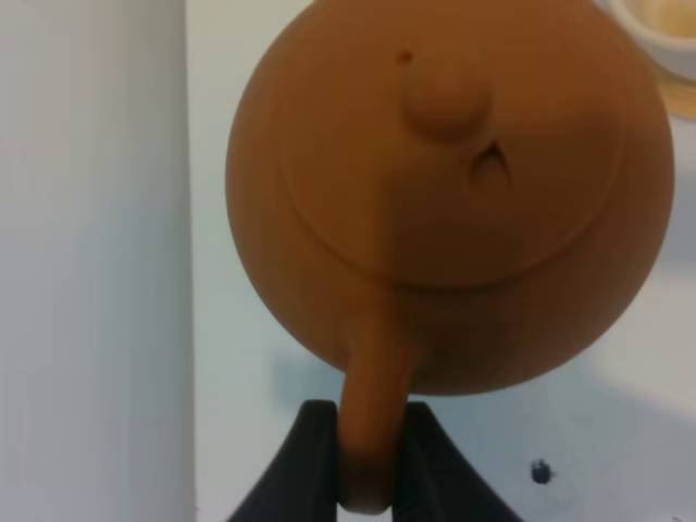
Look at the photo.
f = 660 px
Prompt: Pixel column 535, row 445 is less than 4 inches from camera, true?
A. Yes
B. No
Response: B. No

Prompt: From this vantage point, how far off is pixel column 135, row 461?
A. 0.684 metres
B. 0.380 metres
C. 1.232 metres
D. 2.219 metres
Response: B. 0.380 metres

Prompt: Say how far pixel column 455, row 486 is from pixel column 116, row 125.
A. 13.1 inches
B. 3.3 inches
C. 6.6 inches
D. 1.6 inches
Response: A. 13.1 inches

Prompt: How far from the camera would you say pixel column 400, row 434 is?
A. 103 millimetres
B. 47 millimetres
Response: A. 103 millimetres

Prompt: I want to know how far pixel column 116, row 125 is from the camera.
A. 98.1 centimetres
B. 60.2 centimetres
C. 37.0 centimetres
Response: C. 37.0 centimetres

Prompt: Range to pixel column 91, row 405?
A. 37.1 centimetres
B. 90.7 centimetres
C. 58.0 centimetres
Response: A. 37.1 centimetres

